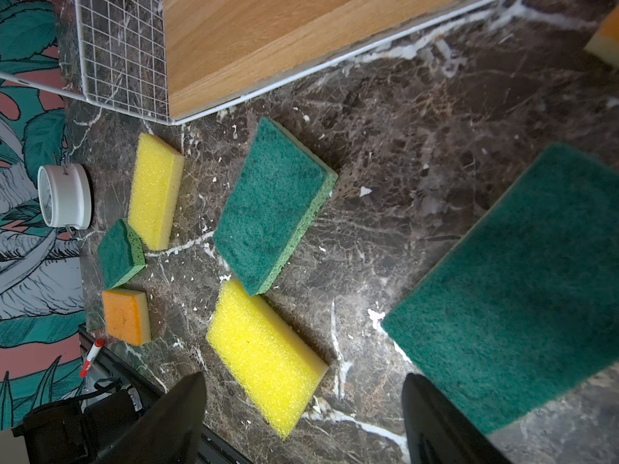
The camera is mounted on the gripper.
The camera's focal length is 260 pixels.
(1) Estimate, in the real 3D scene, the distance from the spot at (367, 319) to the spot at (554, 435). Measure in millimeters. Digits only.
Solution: 104
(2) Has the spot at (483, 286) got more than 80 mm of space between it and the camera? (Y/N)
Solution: Y.
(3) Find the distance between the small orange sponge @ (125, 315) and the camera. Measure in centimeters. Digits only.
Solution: 37.2
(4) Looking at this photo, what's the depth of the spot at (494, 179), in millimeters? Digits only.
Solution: 138
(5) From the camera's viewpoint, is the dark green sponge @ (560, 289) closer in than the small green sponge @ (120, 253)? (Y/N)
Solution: Y.
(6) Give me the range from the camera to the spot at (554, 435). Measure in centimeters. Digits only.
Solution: 13.0
